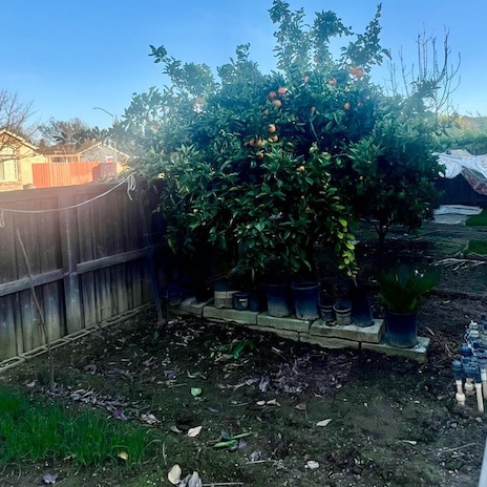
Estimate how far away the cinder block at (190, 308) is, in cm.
442.2
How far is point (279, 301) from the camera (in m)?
3.906
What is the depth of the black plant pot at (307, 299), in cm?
380.7
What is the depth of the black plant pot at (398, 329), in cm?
334.8
